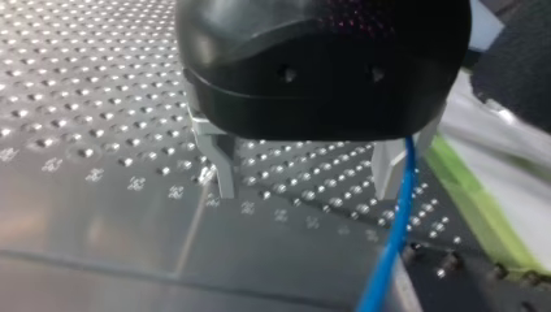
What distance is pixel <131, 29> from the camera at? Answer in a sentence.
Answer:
That's 36.2 cm.
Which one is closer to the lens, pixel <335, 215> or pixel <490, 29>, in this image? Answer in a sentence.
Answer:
Pixel <335, 215> is nearer.
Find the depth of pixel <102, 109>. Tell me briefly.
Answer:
Somewhere near 24.5 cm.
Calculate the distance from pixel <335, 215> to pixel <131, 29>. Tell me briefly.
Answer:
25.8 cm or so.
